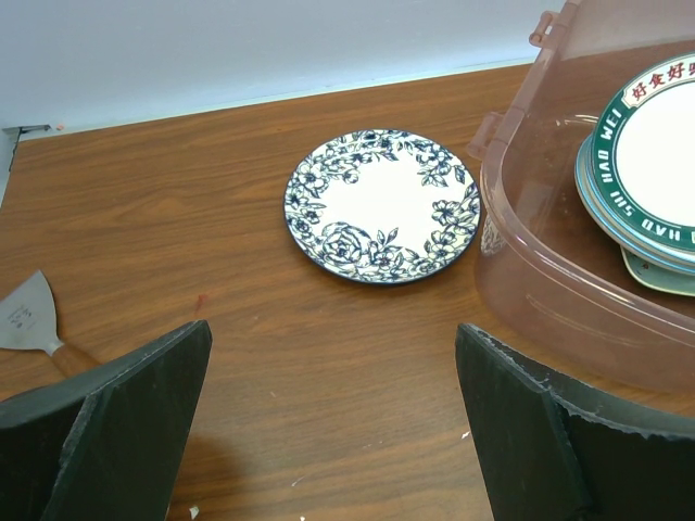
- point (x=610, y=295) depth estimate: 10.0 inches
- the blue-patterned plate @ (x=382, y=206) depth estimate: 18.8 inches
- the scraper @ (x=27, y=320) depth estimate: 16.5 inches
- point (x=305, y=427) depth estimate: 14.5 inches
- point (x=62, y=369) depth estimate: 15.2 inches
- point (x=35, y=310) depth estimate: 16.7 inches
